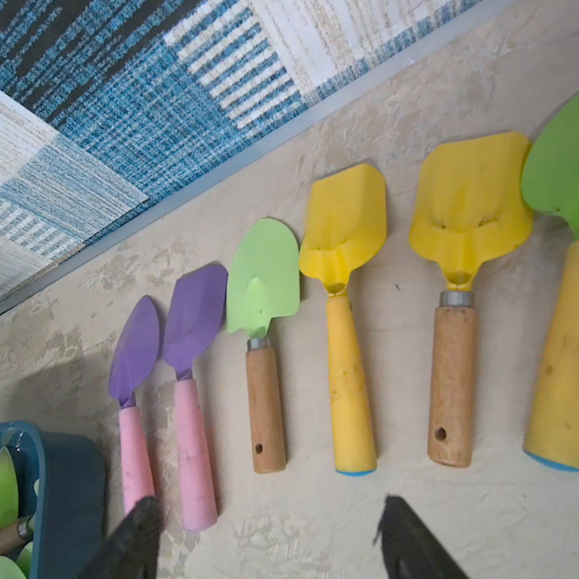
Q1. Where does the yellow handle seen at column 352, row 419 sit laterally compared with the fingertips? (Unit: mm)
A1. 47 to the right

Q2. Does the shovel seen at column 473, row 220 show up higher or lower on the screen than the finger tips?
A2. higher

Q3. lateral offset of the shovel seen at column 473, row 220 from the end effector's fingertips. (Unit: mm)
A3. 112 to the right

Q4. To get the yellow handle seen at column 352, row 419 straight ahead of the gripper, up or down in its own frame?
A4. down

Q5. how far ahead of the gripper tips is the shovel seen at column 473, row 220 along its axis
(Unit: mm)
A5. 148

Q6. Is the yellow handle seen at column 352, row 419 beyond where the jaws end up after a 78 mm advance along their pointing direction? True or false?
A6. true

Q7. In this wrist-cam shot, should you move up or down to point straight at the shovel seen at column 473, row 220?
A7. up

